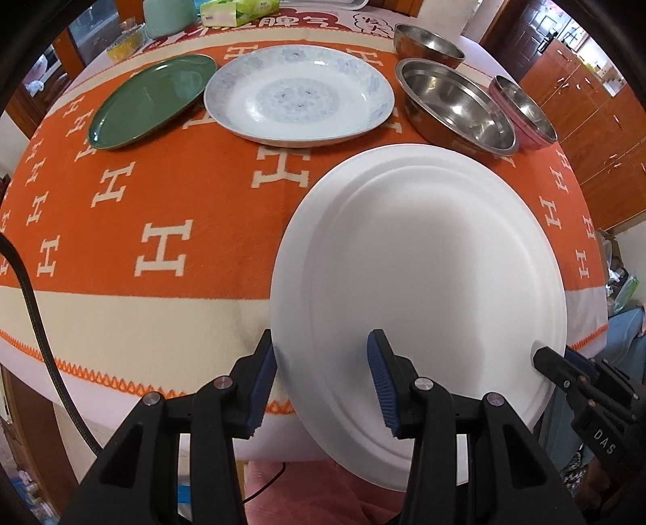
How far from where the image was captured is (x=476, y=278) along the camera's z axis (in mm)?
143

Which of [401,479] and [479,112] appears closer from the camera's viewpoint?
[401,479]

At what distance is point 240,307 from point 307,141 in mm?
122

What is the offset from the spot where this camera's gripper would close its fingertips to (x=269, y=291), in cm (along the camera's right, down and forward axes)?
(-3.3, -2.4, 2.8)

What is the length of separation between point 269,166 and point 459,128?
8.83 inches

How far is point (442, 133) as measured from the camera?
175mm

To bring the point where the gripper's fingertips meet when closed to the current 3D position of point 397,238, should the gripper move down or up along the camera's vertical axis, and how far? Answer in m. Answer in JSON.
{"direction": "up", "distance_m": 0.056}

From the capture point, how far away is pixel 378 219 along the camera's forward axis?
0.462 feet

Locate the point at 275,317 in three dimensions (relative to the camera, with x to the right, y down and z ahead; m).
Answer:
(-0.021, 0.019, 0.110)

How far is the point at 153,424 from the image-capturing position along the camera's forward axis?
5.1 cm

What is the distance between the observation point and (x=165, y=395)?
13.3 cm

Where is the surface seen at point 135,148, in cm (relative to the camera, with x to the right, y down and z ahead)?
(-18.6, -12.7, 17.3)

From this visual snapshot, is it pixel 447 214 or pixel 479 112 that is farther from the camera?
pixel 479 112

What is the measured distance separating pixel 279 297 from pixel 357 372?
2.08 inches

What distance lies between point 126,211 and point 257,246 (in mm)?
127

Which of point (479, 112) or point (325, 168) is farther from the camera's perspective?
point (479, 112)

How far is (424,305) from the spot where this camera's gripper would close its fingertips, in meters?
0.06

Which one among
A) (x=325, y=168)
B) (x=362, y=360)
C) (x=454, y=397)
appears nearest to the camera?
(x=454, y=397)

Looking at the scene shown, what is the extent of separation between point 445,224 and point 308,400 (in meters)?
0.13

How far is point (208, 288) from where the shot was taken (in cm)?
15.4

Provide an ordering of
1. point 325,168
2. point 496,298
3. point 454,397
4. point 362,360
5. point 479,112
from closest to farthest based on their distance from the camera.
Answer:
point 454,397 < point 362,360 < point 496,298 < point 325,168 < point 479,112

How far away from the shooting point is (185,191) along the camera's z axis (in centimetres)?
16.8

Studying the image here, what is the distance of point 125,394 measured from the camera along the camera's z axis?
127 mm

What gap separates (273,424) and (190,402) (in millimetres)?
90

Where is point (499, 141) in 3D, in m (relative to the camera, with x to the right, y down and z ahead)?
(0.192, -0.144, 0.188)

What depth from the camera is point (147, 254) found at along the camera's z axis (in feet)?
0.51

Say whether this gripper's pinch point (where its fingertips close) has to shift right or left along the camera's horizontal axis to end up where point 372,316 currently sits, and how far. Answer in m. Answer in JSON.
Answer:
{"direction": "right", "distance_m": 0.027}
